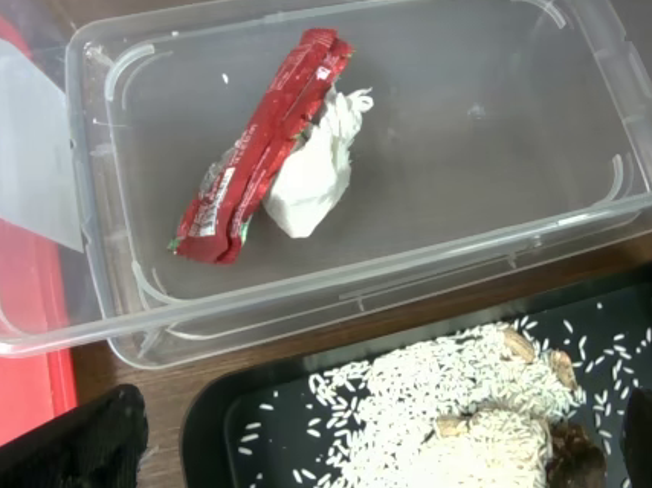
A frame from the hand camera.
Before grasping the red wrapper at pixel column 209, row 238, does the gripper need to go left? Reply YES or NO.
YES.
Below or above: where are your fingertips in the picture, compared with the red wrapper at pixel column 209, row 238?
The fingertips appear below the red wrapper at pixel column 209, row 238 in the picture.
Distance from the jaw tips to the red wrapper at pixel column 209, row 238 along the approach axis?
The red wrapper at pixel column 209, row 238: 11.7 centimeters.
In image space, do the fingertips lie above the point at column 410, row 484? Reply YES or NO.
YES.
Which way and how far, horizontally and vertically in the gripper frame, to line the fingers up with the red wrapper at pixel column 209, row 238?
It's 7.4 centimeters left and 2.0 centimeters down.
